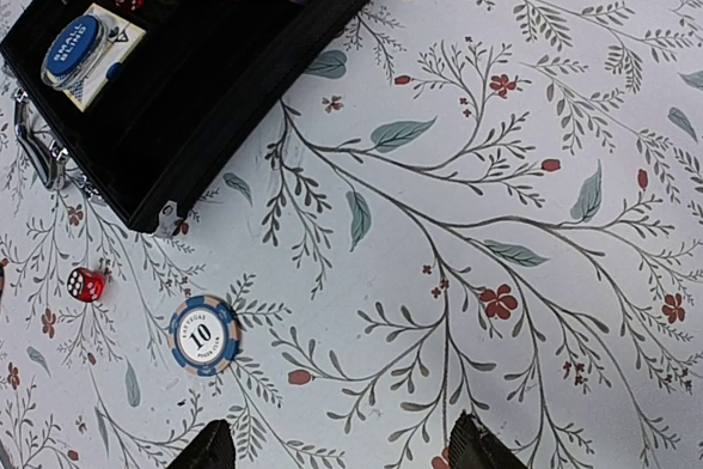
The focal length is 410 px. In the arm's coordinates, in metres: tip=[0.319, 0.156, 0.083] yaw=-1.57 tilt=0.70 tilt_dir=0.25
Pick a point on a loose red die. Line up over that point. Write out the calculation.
Loose red die: at (85, 285)
Going straight down, the gripper lands at: (379, 392)
Error right in the picture ≈ -0.159 m
Error up in the picture ≈ 0.050 m
Picture right, in the arm's axes = (cos(yaw), sin(yaw)) = (cos(-1.57), sin(-1.57)) = (0.001, -1.000)
Picture up, in the arm's axes = (-sin(yaw), cos(yaw)) = (1.000, 0.001)
Move = error right × picture right + error up × picture up = -0.159 × (0.001, -1.000) + 0.050 × (1.000, 0.001) = (0.050, 0.159) m
Target = tip + move = (0.319, 0.156) + (0.050, 0.159) = (0.369, 0.315) m
Distance to move = √(0.050² + 0.159²) = 0.167 m
Lined up before moving (within 0.02 m)? 0.167 ≥ 0.02, so no
